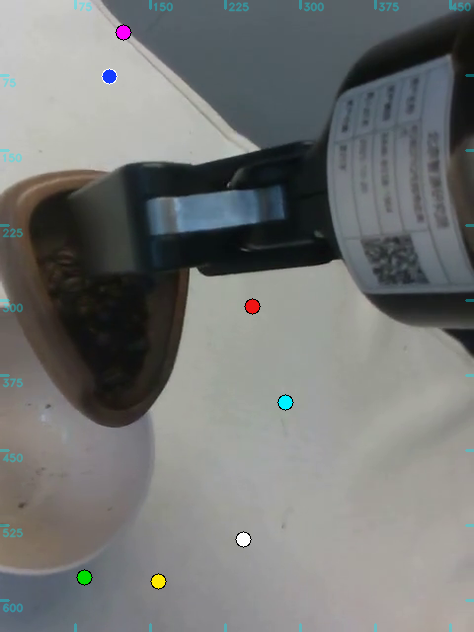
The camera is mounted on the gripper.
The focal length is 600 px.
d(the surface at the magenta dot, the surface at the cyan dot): 35.7 cm
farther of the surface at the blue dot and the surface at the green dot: the surface at the blue dot
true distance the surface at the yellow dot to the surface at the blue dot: 38.6 cm
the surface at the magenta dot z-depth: 54.1 cm
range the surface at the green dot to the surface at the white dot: 11.4 cm
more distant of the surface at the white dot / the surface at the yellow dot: the surface at the white dot
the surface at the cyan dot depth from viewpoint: 47.6 cm
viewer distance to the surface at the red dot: 50.0 cm
